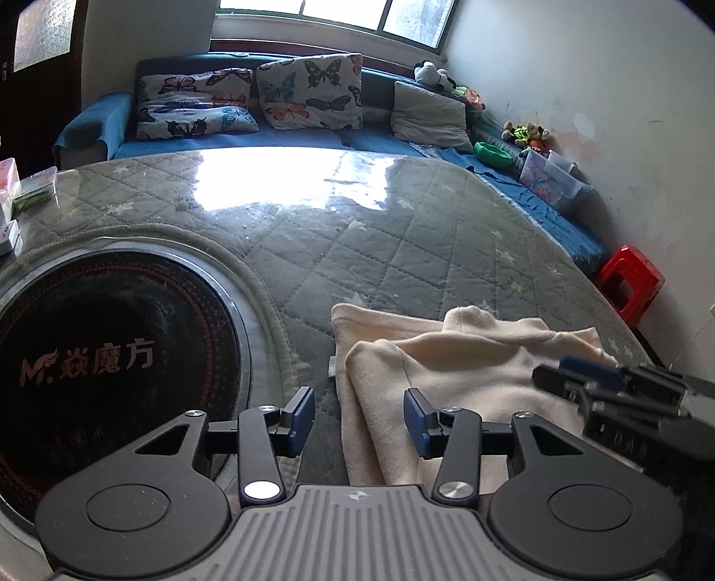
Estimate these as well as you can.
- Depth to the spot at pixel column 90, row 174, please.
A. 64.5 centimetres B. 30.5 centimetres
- B. 30.5 centimetres
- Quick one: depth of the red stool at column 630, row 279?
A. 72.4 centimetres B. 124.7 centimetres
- B. 124.7 centimetres
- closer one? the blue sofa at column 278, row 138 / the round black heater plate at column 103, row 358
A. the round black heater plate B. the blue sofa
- A. the round black heater plate
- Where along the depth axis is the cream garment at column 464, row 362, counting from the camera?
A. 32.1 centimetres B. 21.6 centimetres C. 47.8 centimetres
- B. 21.6 centimetres
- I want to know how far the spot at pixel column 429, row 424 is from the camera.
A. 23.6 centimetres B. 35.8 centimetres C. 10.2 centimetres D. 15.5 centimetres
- C. 10.2 centimetres
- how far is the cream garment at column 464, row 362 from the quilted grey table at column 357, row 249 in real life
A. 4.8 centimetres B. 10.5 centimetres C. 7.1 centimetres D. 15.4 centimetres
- D. 15.4 centimetres
